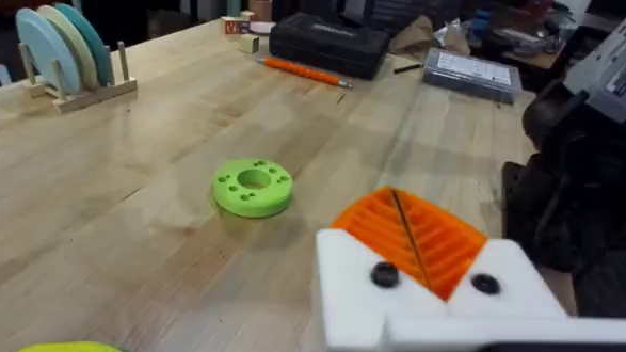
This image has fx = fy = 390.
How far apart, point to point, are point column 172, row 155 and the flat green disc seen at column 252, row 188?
11.7 cm

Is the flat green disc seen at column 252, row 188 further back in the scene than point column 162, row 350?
yes

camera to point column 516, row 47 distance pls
136.5 cm

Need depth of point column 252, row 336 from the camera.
29.9 cm

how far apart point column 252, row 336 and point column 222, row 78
50.3 cm

